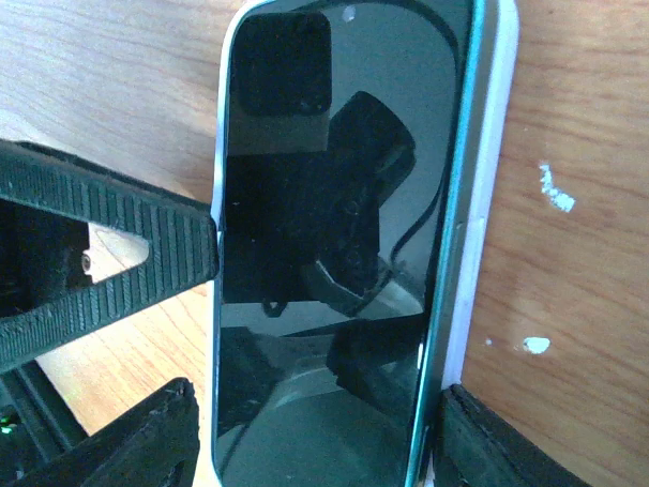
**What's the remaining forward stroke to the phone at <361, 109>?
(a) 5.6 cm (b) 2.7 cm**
b

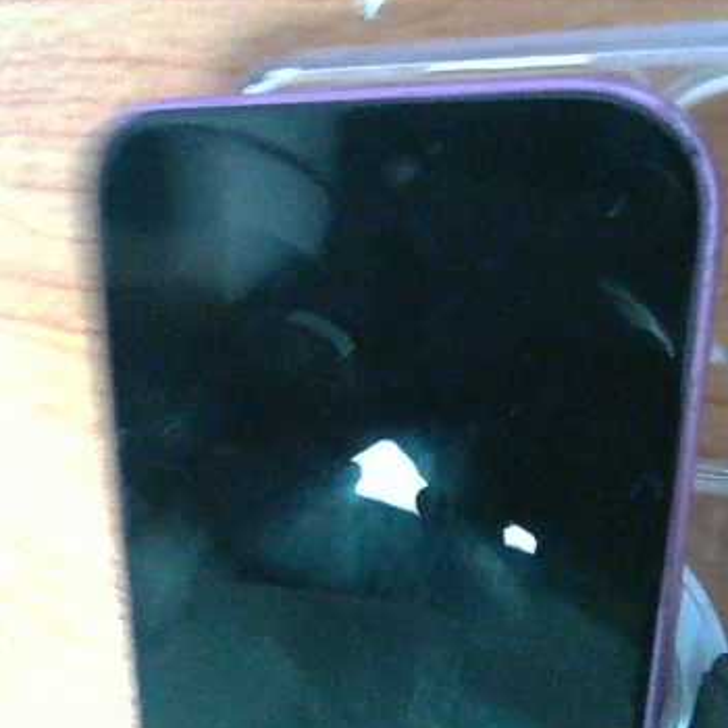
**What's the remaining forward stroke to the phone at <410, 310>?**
1.1 cm

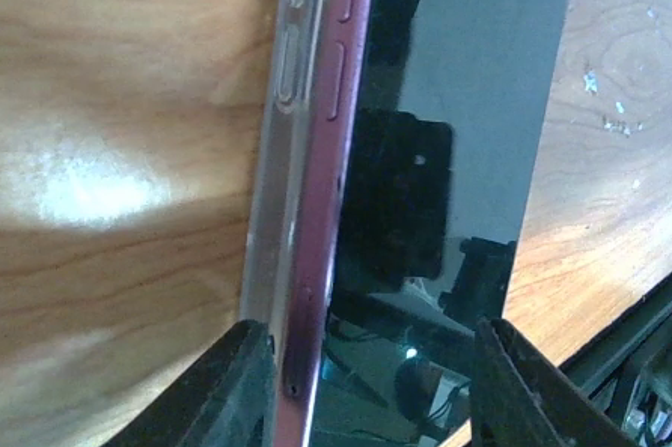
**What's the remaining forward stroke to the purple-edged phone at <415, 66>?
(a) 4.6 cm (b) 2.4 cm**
b

